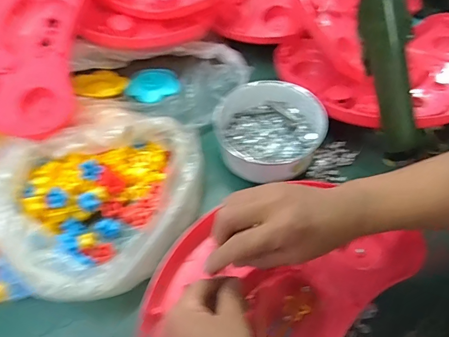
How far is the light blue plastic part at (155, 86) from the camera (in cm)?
56.9
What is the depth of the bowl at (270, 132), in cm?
49.5
